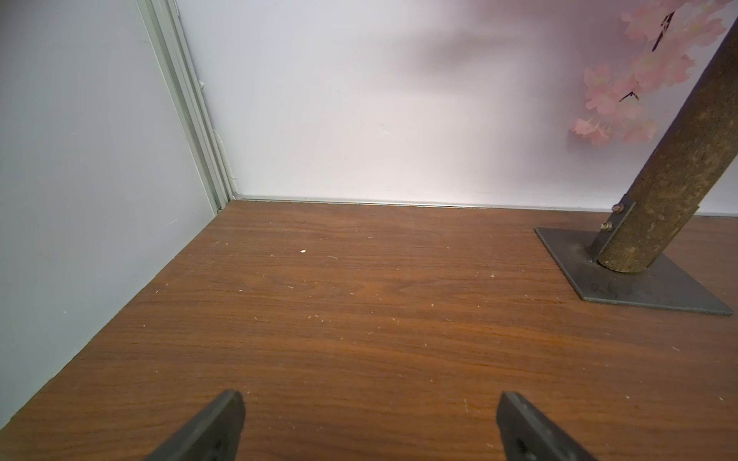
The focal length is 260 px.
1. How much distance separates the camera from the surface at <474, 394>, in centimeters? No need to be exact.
About 20 cm.
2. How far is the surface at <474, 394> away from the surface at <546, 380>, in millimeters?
About 62 mm.
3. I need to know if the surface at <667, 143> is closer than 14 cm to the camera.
No.
